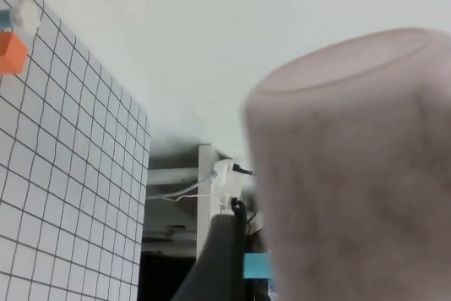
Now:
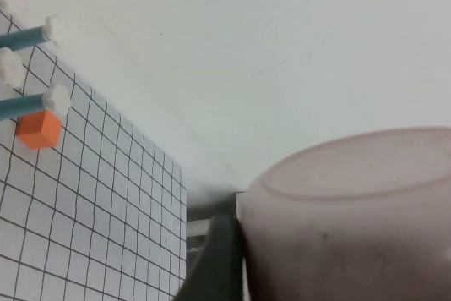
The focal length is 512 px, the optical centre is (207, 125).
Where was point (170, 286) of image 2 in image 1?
[127, 228]
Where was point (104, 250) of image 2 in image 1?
[63, 186]
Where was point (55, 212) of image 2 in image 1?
[15, 142]
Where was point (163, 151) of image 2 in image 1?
[130, 95]
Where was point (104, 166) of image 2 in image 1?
[69, 102]
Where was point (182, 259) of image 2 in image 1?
[141, 204]
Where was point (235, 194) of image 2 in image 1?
[198, 146]
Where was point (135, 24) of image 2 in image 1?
out of view
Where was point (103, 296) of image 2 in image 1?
[60, 231]
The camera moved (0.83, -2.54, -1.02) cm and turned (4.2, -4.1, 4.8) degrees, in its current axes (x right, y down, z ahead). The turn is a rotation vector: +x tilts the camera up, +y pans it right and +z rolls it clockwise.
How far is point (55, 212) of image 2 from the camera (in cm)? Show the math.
Match in image 1: (15, 142)
Lens distortion: small
With the camera's turn undone = (15, 142) rotated by (-4.2, 4.1, -4.8) degrees = (58, 193)
Disparity in y = 193 - 212 = -19 px
Pixels from centre = 193 - 125 = 68 px
Depth = (focal length * move down - pixels from centre * move ahead) / disparity = (512 * (-2.54) - 68 * (-1.02)) / (-19) = (-1300.48 - (-69.36)) / (-19) = -1231.12 / (-19) = 64.8 cm
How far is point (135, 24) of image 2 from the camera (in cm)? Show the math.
Match in image 1: out of view, so can't triangulate
Depth by eye ≈ 66.1 cm
